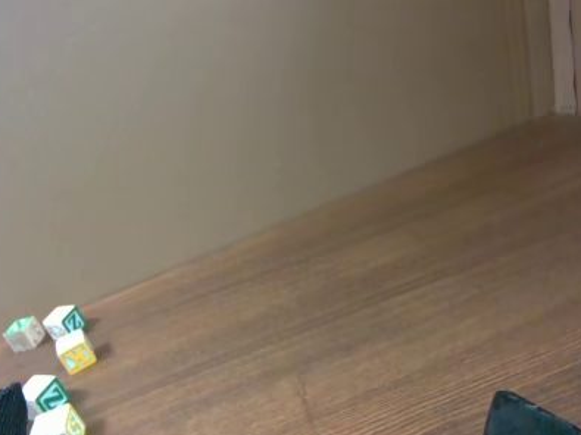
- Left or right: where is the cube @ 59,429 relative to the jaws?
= left
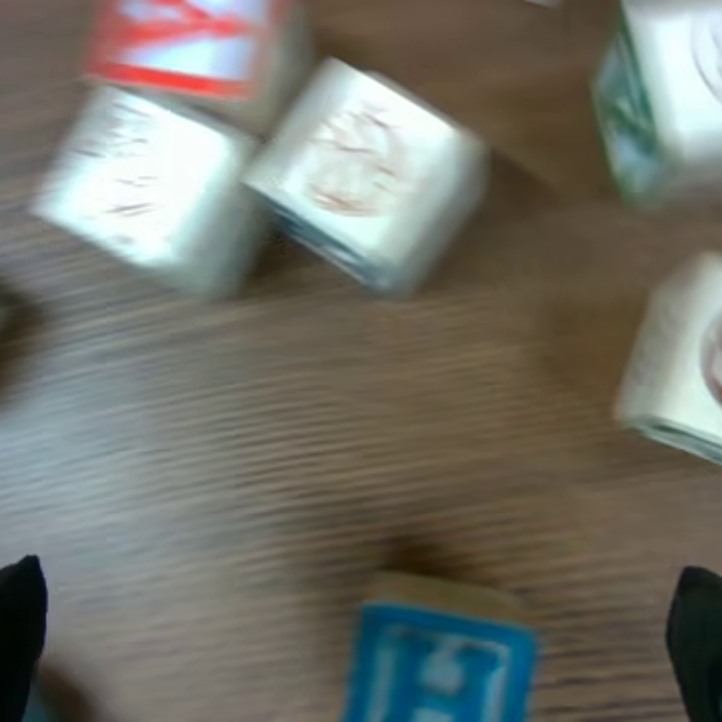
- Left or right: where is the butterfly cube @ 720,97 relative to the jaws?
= right
